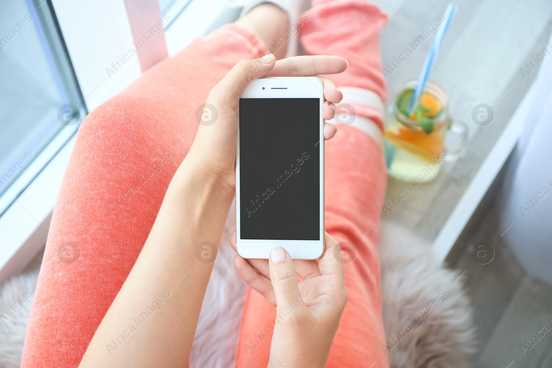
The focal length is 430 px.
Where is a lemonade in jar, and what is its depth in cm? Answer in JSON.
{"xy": [416, 132], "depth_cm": 48.2}
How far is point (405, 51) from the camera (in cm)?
58.8
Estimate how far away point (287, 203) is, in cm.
34.6
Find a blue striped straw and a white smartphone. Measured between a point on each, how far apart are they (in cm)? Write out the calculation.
Blue striped straw: at (432, 55), depth: about 39.2 cm
White smartphone: at (280, 168), depth: about 34.5 cm
Offset in the image plane: about 17.6 cm
Depth offset = 39.2 - 34.5 = 4.7 cm
Distance = sqrt(offset in the image plane^2 + depth offset^2) = sqrt(17.6^2 + 4.7^2) = 18.2 cm
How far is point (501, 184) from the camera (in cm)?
51.8
